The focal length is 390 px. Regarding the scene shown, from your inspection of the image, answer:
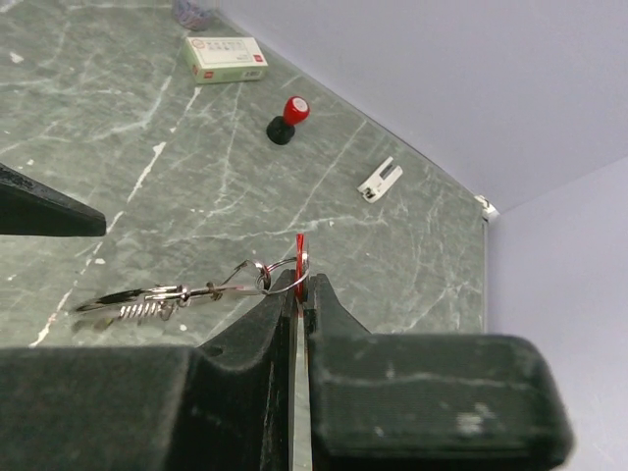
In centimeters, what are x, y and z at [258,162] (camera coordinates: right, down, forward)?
(-9.2, -10.3, 56.4)

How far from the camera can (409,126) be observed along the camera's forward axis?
2.480 ft

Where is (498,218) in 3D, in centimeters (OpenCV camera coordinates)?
(40.1, -3.3, 86.8)

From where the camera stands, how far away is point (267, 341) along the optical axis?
0.260 ft

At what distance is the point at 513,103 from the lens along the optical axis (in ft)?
2.153

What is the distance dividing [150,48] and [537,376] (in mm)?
630

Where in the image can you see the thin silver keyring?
[279,264]

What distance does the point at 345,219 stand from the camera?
61.4 centimetres

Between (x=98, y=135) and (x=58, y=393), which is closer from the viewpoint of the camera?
(x=58, y=393)

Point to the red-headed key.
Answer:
(299, 249)

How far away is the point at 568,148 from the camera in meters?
0.696

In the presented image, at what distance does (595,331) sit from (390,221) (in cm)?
35.3

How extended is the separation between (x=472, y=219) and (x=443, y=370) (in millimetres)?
827

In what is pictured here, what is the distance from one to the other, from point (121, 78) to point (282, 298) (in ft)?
1.673

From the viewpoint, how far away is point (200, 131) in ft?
1.744

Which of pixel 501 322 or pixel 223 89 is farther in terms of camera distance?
pixel 501 322

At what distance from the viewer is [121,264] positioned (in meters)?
0.416

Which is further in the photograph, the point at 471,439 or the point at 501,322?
the point at 501,322

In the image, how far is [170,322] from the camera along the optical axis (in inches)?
16.55
